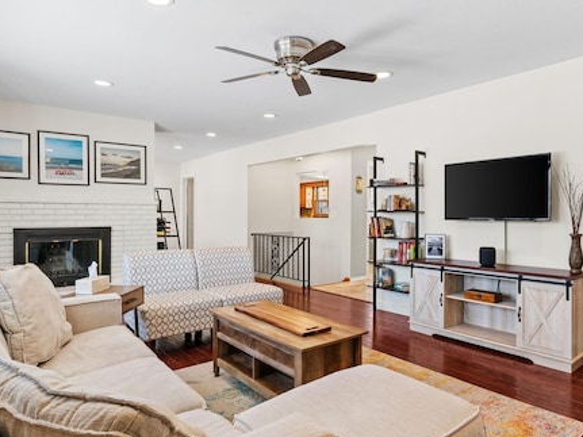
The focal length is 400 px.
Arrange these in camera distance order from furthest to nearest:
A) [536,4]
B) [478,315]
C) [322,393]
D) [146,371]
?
[478,315]
[536,4]
[146,371]
[322,393]

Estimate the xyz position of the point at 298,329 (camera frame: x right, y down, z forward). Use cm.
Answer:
(5, 68, 250)

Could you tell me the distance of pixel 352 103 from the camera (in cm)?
470

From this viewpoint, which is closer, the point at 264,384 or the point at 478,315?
the point at 264,384

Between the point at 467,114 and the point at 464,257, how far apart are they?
59.2 inches

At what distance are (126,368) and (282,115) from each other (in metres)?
3.94

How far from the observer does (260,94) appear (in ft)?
14.3

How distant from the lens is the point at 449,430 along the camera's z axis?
1.37 m

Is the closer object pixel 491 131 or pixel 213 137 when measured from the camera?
pixel 491 131

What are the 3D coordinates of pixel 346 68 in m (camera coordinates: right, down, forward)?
(0.51, -1.37, 3.60)

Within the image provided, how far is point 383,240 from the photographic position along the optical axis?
5080 millimetres

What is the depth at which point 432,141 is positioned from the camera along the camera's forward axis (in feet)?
14.5

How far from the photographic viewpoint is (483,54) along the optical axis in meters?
3.18

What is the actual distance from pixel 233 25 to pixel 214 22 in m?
0.13

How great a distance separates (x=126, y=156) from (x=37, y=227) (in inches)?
55.6

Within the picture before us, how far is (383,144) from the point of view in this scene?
4966 millimetres

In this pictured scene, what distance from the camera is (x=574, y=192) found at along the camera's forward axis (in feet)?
10.7

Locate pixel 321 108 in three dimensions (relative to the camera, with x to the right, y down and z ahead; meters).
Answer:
(0.38, -1.37, 4.95)

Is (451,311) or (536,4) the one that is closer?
(536,4)

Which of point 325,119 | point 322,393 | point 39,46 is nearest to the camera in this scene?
point 322,393

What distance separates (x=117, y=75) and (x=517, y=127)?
384 centimetres

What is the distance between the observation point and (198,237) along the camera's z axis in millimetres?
9539

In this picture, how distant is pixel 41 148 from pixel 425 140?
4684 mm
